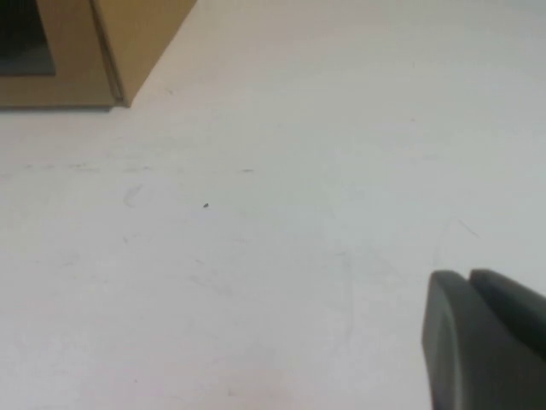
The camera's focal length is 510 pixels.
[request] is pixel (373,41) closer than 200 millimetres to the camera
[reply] no
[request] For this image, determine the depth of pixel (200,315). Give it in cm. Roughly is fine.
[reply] Estimated at 28 centimetres.
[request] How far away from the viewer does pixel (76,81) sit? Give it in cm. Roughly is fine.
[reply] That's 45 centimetres.
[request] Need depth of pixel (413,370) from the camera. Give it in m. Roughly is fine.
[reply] Somewhere near 0.25 metres.
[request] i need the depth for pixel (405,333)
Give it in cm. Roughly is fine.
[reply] It's roughly 26 centimetres from the lens.
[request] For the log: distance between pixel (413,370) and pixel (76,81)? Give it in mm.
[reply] About 366 millimetres apart.
